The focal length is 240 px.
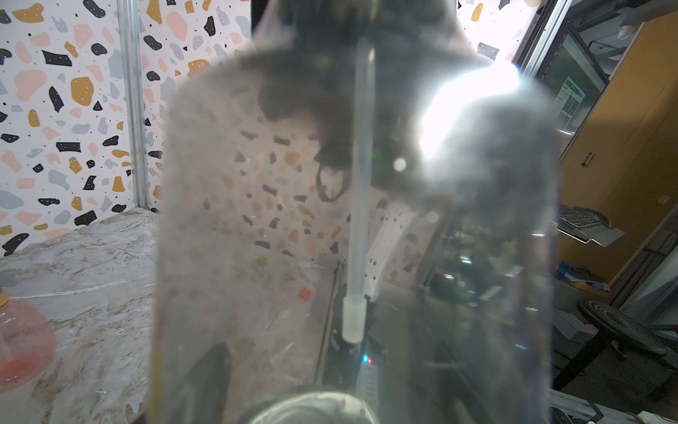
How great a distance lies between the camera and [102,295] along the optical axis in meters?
0.501

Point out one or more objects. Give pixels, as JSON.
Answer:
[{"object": "bottle", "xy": [257, 221]}, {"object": "pale dip tube", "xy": [361, 184]}]

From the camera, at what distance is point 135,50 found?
26.89 inches

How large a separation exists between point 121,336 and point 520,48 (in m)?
1.056

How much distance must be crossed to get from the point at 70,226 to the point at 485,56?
1.197 m

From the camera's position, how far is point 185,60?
0.710 m

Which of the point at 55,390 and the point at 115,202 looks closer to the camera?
the point at 55,390

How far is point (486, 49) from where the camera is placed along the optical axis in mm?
611

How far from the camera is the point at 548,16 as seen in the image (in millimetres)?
538

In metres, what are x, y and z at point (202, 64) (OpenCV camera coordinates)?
(-0.397, -0.440, 0.712)

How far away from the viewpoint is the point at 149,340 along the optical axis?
45.1 centimetres

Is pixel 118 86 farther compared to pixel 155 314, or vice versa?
pixel 118 86

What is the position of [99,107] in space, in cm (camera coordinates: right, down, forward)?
(-64.5, -29.3, 64.9)

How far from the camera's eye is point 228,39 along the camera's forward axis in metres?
0.676

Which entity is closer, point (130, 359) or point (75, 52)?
point (130, 359)

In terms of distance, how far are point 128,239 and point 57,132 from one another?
0.931 ft

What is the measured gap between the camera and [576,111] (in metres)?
0.581

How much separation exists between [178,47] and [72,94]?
0.287 metres
